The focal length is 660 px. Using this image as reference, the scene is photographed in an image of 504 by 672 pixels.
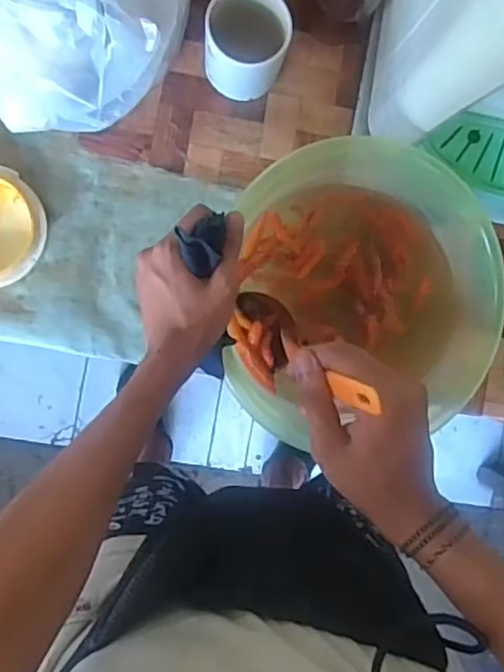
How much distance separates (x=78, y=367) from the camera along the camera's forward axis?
58.21 inches

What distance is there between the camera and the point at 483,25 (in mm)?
427

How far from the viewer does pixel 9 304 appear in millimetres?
686

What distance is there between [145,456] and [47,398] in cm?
25.4

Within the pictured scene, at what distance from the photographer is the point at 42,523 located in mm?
395

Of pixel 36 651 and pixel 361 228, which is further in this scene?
pixel 361 228

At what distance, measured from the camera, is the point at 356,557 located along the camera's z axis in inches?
20.56

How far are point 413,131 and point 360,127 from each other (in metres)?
0.11

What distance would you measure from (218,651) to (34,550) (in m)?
0.14

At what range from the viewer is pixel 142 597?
47.4 cm

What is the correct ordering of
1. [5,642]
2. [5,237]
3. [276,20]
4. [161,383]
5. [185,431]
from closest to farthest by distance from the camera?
[5,642] < [161,383] < [276,20] < [5,237] < [185,431]

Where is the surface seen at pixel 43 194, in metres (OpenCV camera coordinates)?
(-0.213, -0.145, 0.677)

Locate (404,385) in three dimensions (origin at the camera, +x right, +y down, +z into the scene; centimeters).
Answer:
(9.8, 3.2, 41.9)

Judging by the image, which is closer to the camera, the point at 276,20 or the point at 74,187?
the point at 276,20

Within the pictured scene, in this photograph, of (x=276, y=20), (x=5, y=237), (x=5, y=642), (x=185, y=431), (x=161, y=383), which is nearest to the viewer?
(x=5, y=642)

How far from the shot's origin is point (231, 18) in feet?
1.97

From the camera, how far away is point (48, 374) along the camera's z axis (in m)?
1.48

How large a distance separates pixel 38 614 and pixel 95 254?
397 mm

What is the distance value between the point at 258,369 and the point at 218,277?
0.14 meters

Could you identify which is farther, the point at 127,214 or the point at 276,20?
the point at 127,214

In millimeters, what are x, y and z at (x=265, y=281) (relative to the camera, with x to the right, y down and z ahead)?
(14, -56, 665)

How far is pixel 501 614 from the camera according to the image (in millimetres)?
408

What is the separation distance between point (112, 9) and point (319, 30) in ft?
0.86
